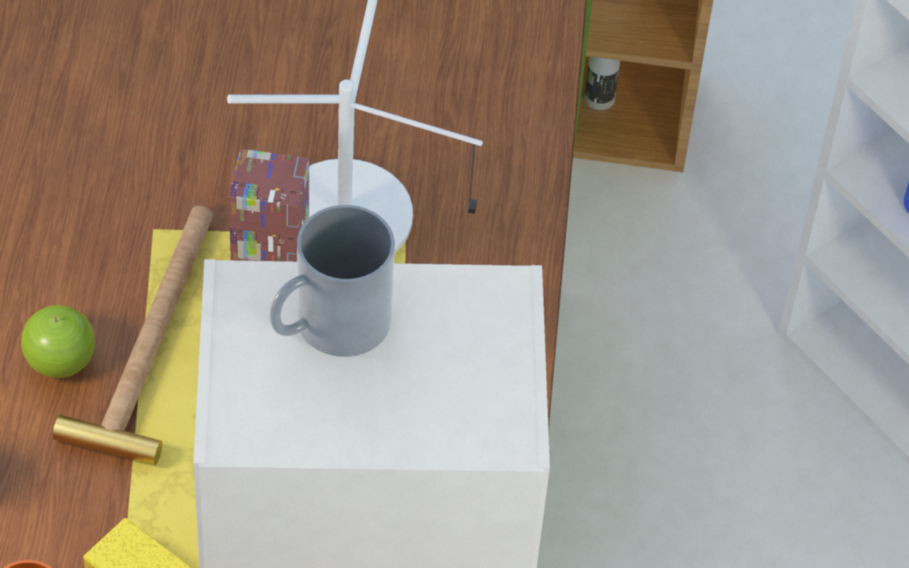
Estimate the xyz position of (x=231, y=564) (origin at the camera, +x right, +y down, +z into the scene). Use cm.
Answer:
(-20.3, 25.5, 252.0)

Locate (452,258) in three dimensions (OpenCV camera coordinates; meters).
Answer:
(-0.003, -0.028, 3.051)

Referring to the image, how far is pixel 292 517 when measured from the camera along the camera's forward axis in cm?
245.7

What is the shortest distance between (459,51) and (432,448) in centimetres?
92.1

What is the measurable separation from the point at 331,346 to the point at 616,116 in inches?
70.28

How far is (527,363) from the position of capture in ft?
8.105

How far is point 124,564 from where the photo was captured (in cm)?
275.3

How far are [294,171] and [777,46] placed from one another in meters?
1.613

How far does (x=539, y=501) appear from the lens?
244.1cm

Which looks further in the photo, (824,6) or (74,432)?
(824,6)

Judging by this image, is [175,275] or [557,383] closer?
[175,275]

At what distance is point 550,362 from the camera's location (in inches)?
117.04

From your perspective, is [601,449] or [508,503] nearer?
[508,503]

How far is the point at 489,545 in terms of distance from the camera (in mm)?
2499

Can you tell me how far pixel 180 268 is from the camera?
2994 mm

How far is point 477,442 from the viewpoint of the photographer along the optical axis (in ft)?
7.930

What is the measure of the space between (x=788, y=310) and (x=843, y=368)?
4.44 inches
